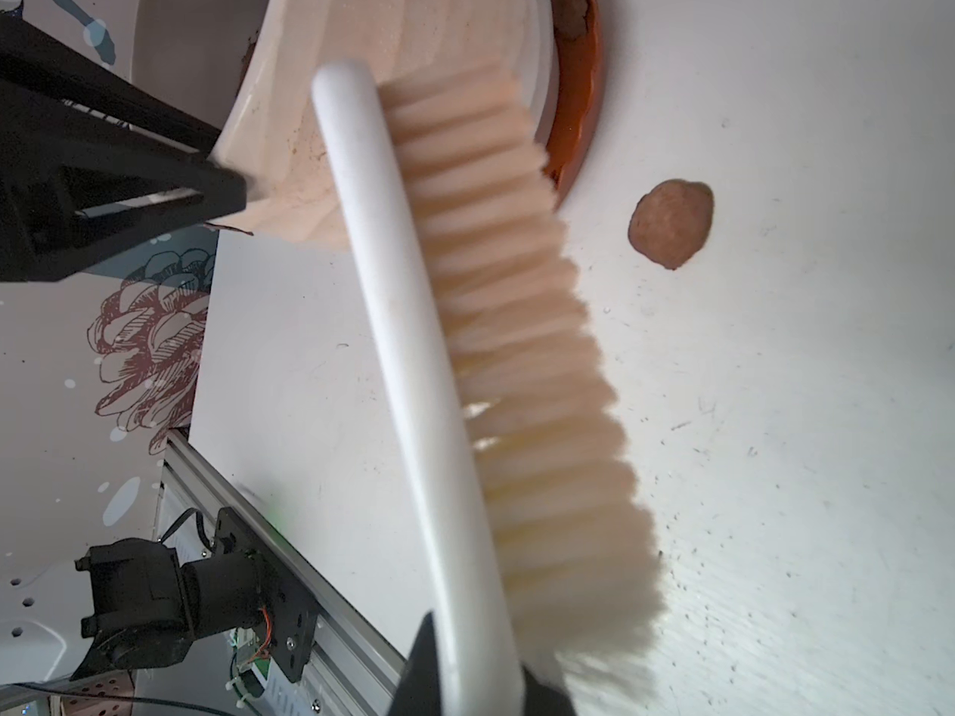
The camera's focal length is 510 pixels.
Q1. the loose flake, width
Give it in millimetres. Leave out the unit.
A1. 39

Q2. What depth does the camera see the loose flake at? Give it in millimetres. Leave out the unit.
A2. 251

